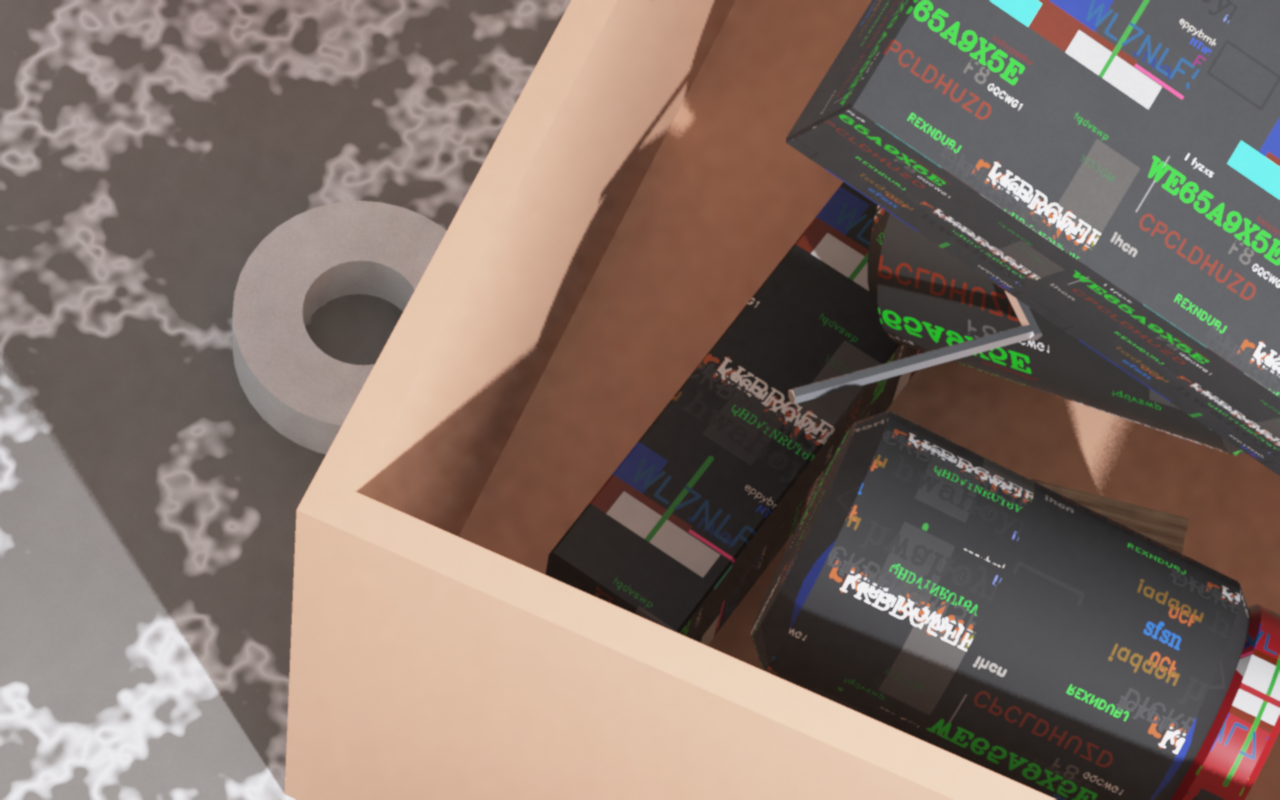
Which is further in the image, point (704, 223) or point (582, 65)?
point (704, 223)

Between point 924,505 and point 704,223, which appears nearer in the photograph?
point 924,505

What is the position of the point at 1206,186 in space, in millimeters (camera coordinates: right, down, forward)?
(129, -49, 993)

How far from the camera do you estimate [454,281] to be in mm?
1008

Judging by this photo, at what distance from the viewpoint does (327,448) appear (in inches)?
46.11

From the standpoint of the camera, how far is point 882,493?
3.360ft

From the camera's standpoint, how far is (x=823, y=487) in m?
1.055

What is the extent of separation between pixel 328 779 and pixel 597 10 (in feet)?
0.692

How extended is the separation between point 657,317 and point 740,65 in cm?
8.6

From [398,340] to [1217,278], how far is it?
0.615 ft

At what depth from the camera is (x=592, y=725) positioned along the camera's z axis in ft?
3.311

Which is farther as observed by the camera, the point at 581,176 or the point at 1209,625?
the point at 581,176

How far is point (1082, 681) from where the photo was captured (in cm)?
102.1

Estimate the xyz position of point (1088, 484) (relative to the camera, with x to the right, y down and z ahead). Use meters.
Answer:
(0.122, 0.023, 1.187)

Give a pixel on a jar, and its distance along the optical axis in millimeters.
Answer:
(1019,627), 1021 millimeters

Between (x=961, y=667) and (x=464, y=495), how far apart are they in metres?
0.175

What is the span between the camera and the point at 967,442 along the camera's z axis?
1190 mm

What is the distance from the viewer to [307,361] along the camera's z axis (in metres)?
1.165
